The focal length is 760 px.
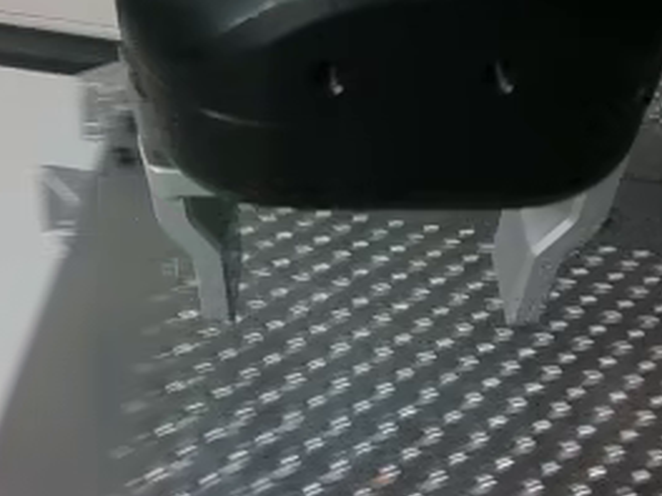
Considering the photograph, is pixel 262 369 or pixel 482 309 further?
pixel 482 309

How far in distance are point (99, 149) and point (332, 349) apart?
0.203 meters

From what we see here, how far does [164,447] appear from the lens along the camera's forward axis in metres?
0.296

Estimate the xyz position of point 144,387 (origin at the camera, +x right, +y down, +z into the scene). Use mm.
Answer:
(-77, 58, 313)

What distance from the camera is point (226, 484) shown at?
0.289 meters

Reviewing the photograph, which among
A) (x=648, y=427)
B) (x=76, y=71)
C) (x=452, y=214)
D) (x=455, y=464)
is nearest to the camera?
(x=455, y=464)

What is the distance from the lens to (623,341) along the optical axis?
0.378m

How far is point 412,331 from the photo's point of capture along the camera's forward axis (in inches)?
14.17

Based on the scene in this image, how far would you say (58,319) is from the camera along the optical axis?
1.088ft

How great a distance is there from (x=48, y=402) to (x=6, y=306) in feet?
0.212

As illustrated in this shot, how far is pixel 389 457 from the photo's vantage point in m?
0.310

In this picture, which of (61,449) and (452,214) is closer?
(61,449)

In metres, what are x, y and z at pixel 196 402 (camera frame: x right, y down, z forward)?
(-0.055, 0.064, 0.312)

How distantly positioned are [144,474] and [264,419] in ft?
0.173

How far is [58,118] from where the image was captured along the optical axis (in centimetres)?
47.3

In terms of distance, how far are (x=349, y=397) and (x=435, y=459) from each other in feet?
0.144

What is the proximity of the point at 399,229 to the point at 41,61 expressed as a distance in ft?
0.948

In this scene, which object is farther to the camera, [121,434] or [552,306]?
[552,306]

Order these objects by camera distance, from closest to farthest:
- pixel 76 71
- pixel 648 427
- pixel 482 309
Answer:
1. pixel 648 427
2. pixel 482 309
3. pixel 76 71

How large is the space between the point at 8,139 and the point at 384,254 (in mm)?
234

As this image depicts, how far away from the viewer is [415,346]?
353 mm

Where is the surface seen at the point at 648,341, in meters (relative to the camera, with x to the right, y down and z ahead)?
(0.157, 0.047, 0.381)

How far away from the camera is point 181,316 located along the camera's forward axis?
0.343 meters
